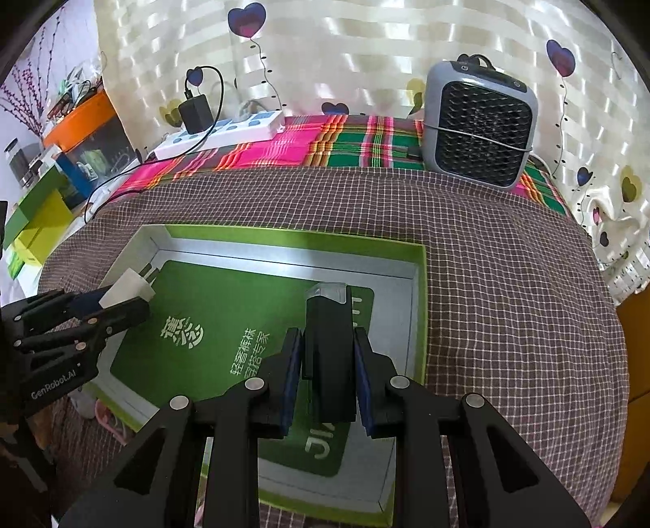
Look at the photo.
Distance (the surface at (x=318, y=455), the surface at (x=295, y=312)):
88 mm.
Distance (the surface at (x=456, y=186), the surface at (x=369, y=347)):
200 mm.
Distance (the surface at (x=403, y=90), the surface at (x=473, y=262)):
308 mm.
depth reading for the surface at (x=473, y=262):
167 mm.
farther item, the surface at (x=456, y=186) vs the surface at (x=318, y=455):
The surface at (x=456, y=186).
